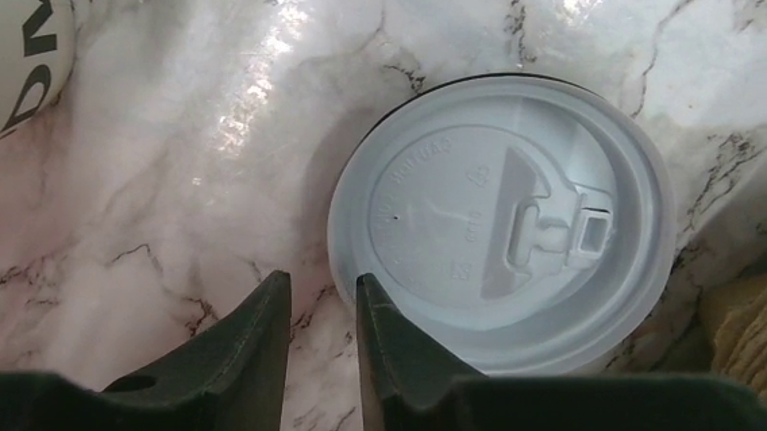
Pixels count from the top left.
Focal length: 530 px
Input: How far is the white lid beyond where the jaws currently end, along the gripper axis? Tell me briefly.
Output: Estimated 2.2cm.
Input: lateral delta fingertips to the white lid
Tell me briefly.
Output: From here, 5.4cm to the right.
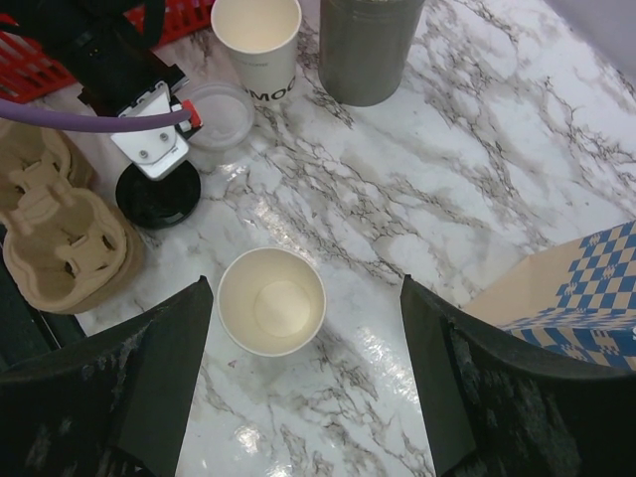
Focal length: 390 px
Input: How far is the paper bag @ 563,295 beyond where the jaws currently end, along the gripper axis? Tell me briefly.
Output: Estimated 7.7cm.
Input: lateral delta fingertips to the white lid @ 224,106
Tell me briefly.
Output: From here, 11.0cm to the left.
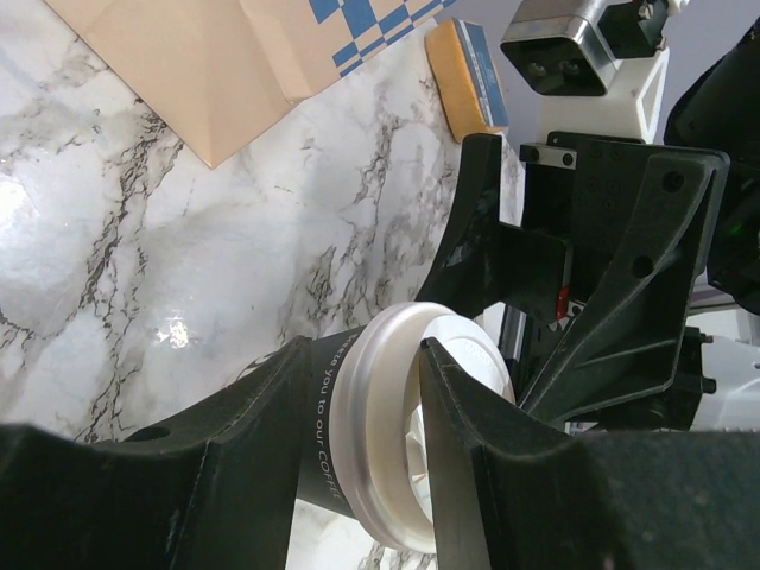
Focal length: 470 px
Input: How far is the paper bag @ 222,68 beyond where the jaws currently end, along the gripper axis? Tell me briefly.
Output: Estimated 11.8cm.
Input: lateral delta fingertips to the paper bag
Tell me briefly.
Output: From here, 6.2cm to the left.
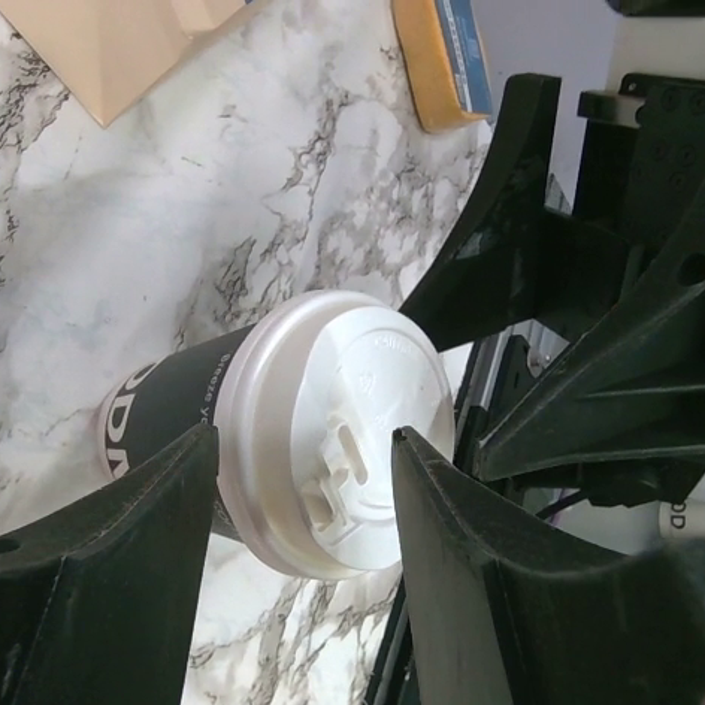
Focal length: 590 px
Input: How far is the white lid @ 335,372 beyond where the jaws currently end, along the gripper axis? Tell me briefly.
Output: Estimated 2.2cm.
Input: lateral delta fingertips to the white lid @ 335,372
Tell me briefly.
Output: From here, 0.8cm to the right.
